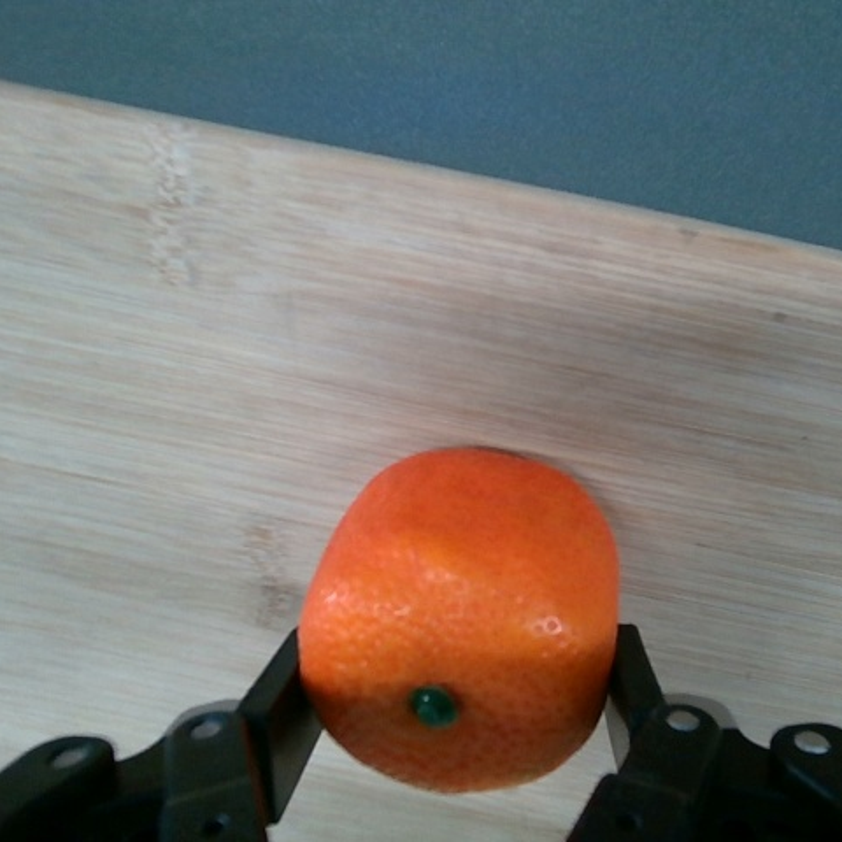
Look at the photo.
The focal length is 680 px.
How far is it from the orange located at (458, 627) over to the cutting board located at (206, 323) in inches?
3.7 inches.
The orange width in inches?
2.4 inches.
For this image, determine the depth of the orange. Answer in inches.
4.7 inches.
How far does the cutting board lie from the point of view of this shot in inches?
6.2 inches.
